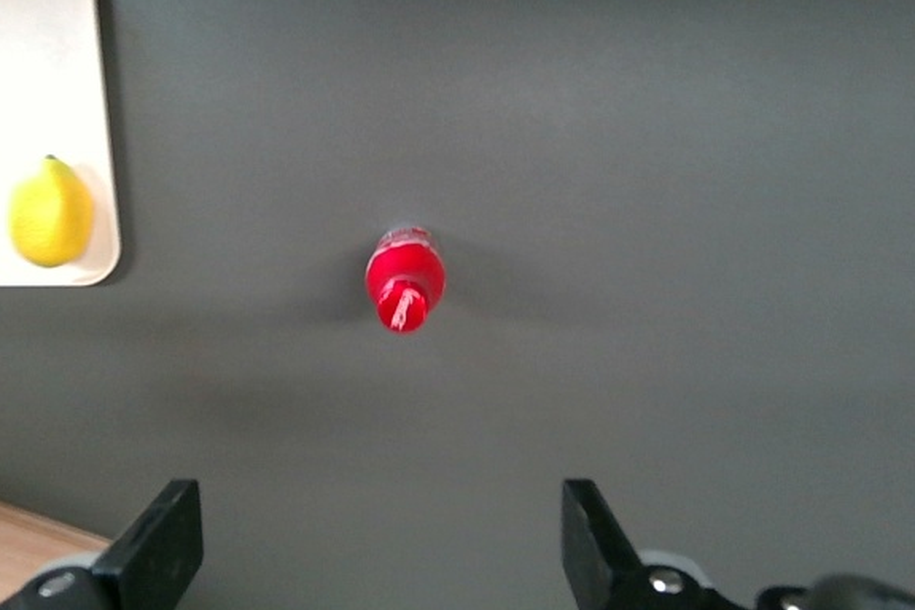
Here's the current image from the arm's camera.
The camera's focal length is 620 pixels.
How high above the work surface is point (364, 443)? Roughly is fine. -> Point (364, 443) is 0 centimetres above the work surface.
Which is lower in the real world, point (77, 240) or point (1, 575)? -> Of point (77, 240) and point (1, 575), point (77, 240) is lower.
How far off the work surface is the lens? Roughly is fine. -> The lens's height over the work surface is 49 centimetres.
